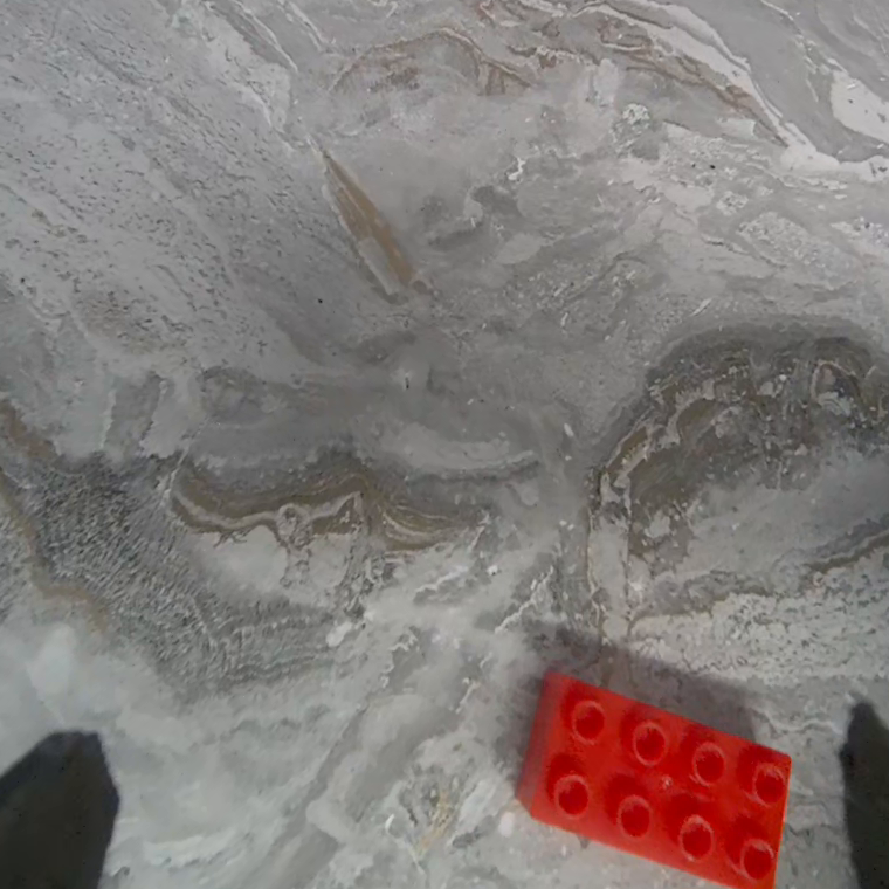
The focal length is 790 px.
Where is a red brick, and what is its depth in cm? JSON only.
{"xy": [659, 781], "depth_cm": 19.8}
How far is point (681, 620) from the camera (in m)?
0.227
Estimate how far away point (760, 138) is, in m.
0.278
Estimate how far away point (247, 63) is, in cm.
25.5
